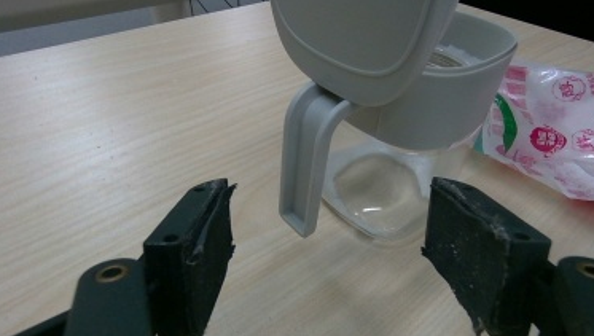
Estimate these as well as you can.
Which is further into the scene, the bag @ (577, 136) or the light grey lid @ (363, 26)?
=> the bag
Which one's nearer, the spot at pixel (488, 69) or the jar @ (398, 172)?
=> the spot at pixel (488, 69)
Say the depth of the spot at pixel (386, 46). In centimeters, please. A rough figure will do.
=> approx. 11 cm
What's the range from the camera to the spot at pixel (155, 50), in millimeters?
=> approx. 384 mm
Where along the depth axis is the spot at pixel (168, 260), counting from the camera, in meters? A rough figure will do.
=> approx. 0.07 m
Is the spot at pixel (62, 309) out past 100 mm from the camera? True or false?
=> true
